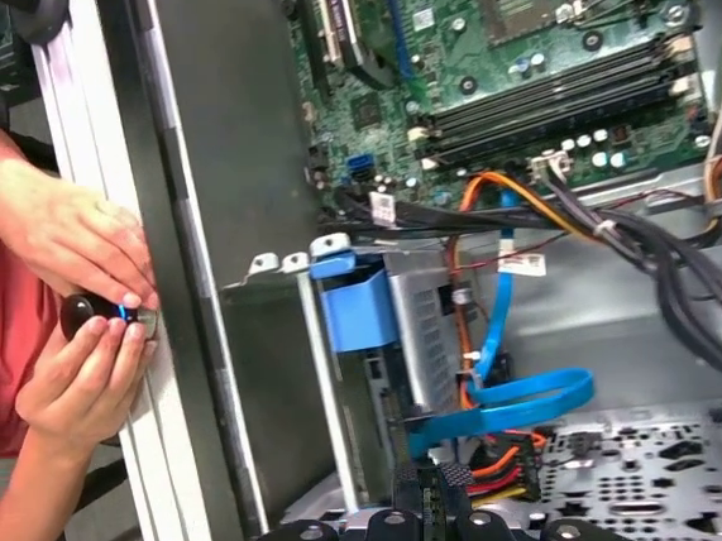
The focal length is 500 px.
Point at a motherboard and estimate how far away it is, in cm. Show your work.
Location: (438, 84)
Edge pixels: (301, 95), (702, 95)
Apparent span = 702 - 301 = 401 px
Actual span: about 25.7 cm
Depth = focal length * actual span / apparent span = 500 * 25.7 / 401 = 32.0 cm
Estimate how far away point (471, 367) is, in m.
0.270
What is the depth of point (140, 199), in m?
0.221
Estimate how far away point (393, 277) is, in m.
0.207
